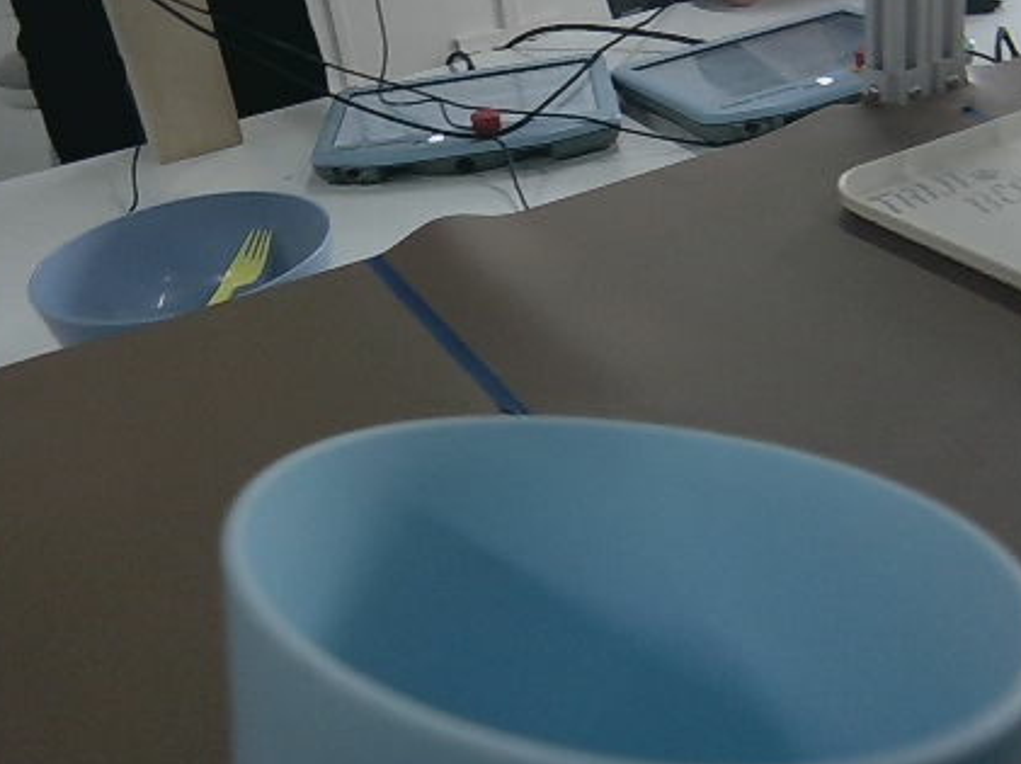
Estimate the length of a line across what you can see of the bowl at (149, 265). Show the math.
Physical span ≈ 19.3 cm
Edge pixels: (33, 302), (325, 211)
Span in pixels = √((325 − 33)² + (302 − 211)²) = 306 px
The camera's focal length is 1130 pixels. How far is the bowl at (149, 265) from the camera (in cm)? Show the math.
Distance = focal length × physical span ÷ span in pixels = 1130 × 19.3 ÷ 306 = 71.3 cm
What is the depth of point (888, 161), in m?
0.651
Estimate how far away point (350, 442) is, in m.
0.164
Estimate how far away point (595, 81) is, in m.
1.130
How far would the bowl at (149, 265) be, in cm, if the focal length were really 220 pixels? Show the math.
Distance = focal length × physical span ÷ span in pixels = 220 × 19.3 ÷ 306 = 13.9 cm
